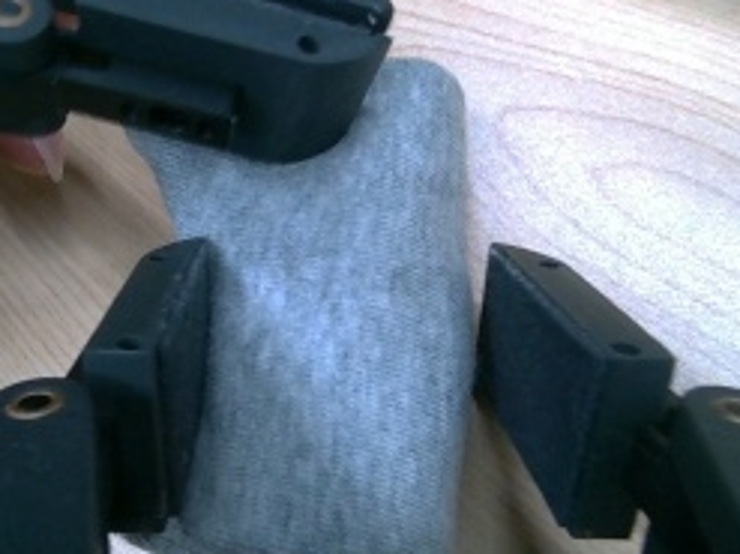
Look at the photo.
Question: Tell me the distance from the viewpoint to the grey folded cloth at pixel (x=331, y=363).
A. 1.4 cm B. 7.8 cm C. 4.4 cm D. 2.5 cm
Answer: B

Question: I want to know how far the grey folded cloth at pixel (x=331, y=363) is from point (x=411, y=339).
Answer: 1.0 cm.

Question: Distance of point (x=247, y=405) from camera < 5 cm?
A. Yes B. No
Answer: B

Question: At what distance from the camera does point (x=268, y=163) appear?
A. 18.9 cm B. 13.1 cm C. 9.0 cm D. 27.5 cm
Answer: C

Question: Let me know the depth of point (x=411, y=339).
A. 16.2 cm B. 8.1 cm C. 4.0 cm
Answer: B

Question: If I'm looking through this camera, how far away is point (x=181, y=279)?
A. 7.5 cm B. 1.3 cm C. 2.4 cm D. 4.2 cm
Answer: A

